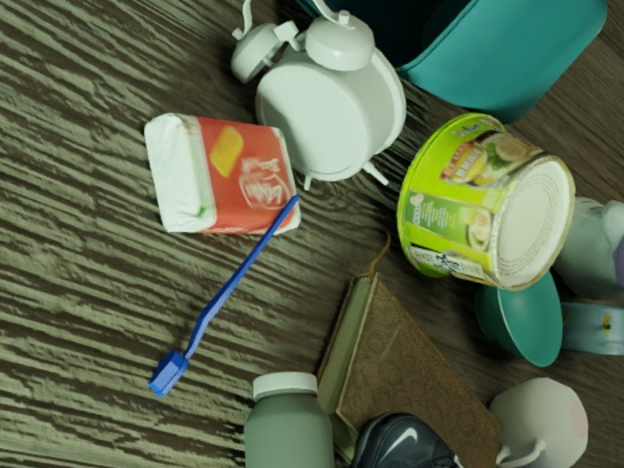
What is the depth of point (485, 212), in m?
0.99
